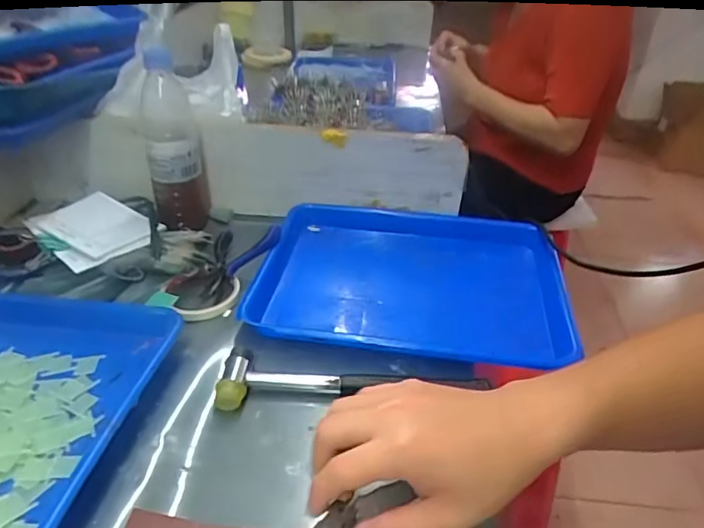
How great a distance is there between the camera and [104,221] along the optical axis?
62.8 cm

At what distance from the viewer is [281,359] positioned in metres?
0.511

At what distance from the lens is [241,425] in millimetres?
449

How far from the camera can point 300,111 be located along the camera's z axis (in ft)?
2.993

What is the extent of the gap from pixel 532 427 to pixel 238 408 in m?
0.254

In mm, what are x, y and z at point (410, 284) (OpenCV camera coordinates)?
(68, 24, 614)

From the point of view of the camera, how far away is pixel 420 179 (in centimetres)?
64.9

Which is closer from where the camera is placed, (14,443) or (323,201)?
(14,443)

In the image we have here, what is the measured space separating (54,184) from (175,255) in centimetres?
26.0

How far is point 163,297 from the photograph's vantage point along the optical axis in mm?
558

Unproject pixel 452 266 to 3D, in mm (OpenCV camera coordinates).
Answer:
(122, 3, 636)

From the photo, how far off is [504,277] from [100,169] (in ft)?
1.758

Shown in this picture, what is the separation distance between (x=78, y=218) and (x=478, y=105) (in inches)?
27.72

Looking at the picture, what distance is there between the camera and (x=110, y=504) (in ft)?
1.227

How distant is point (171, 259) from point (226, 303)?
91mm

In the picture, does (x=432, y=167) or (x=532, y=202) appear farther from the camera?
(x=532, y=202)

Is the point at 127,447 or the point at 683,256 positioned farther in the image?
the point at 683,256

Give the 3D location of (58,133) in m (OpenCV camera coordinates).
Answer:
(-0.377, -0.167, 0.674)

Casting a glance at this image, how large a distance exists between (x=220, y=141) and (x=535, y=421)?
1.693 feet

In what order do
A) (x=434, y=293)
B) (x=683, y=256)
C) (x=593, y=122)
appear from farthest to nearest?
(x=683, y=256) → (x=593, y=122) → (x=434, y=293)

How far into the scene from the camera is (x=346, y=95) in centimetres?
92.9

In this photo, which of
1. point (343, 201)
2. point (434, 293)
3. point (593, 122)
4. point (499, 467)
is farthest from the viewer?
point (593, 122)

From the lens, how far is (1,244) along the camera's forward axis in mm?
602
